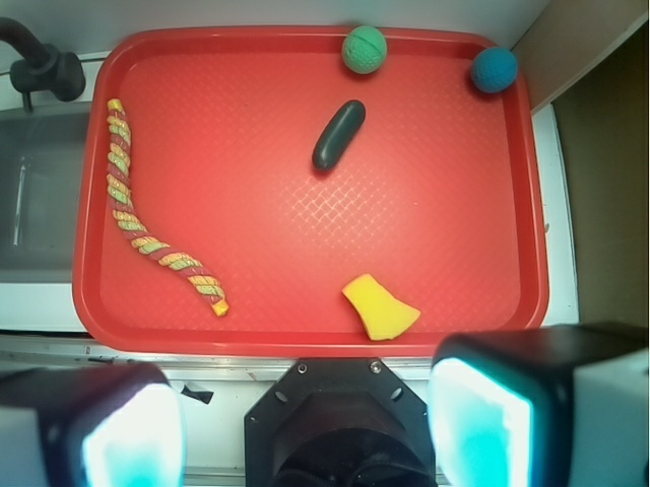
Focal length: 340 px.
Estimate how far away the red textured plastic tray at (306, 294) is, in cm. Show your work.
True span ~ 40.0 cm
Opposite edges: (81, 191), (538, 191)
Span in pixels = 538 - 81 = 457 px
Distance from the camera = focal length * true span / span in pixels = 340 * 40.0 / 457 = 29.8 cm
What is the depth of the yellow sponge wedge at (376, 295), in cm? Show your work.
True span ~ 5.4 cm
Opposite edges: (364, 274), (400, 334)
Span in pixels = sqrt((400 - 364)**2 + (334 - 274)**2) = 70 px
Distance from the camera = focal length * true span / span in pixels = 340 * 5.4 / 70 = 26.2 cm
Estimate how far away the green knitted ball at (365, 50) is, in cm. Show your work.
True span ~ 4.1 cm
Opposite edges: (365, 25), (365, 74)
Span in pixels = 74 - 25 = 49 px
Distance from the camera = focal length * true span / span in pixels = 340 * 4.1 / 49 = 28.4 cm
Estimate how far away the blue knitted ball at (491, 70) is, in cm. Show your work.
True span ~ 3.9 cm
Opposite edges: (471, 70), (517, 70)
Span in pixels = 517 - 471 = 46 px
Distance from the camera = focal length * true span / span in pixels = 340 * 3.9 / 46 = 28.8 cm
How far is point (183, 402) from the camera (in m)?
0.278
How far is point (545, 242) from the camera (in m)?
0.280
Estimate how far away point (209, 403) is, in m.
0.278
